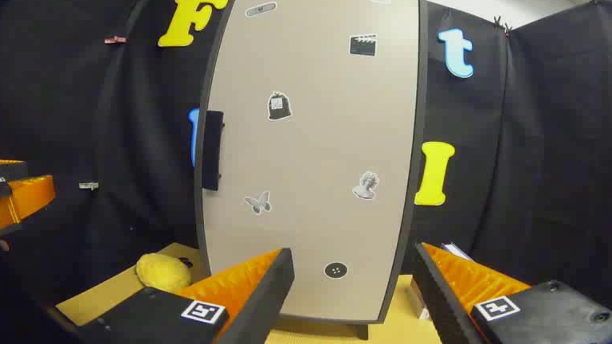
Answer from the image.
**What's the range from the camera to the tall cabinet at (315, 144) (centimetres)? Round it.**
Estimated at 38 centimetres.

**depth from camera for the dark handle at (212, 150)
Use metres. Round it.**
It's roughly 0.38 metres from the lens.

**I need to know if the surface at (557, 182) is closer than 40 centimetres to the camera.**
no

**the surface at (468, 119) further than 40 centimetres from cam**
yes

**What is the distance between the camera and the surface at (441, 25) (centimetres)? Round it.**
Close to 82 centimetres.

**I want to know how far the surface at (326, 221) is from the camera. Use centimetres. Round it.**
Estimated at 40 centimetres.

